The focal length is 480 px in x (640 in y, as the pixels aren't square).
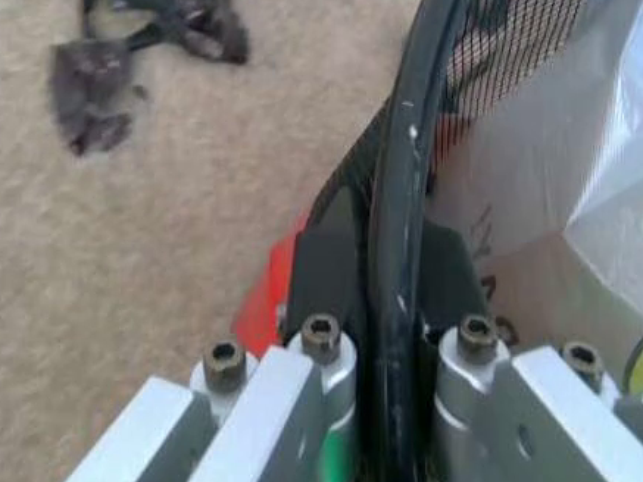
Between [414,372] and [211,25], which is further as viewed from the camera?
[211,25]

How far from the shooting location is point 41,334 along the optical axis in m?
0.281

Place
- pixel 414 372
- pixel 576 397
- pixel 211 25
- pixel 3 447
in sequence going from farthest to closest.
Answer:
pixel 211 25, pixel 3 447, pixel 414 372, pixel 576 397

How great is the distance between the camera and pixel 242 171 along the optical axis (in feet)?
1.164

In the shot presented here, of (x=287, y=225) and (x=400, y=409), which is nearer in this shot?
(x=400, y=409)

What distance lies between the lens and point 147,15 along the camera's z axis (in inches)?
13.70

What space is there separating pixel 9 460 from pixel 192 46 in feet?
0.764

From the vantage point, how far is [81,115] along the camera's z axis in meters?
0.317

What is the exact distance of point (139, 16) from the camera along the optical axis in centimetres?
34.5

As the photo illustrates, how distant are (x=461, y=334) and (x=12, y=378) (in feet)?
0.898

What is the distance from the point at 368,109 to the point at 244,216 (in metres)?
0.137

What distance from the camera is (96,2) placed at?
336mm

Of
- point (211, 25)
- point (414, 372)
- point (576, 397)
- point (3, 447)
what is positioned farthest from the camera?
point (211, 25)

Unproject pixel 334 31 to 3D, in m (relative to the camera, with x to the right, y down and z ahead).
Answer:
(0.012, -0.139, 0.416)

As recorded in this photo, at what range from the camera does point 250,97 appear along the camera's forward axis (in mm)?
370

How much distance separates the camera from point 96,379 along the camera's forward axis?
0.287 meters

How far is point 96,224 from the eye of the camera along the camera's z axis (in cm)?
30.6

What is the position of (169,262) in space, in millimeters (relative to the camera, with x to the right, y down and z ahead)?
(-100, 10, 319)

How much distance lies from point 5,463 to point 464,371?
0.273m

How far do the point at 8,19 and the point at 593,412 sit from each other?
37.0 cm

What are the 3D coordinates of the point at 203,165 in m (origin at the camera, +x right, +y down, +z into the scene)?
(-0.084, -0.041, 0.344)

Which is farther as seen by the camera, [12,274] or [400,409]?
[12,274]

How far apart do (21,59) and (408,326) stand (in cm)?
31.8
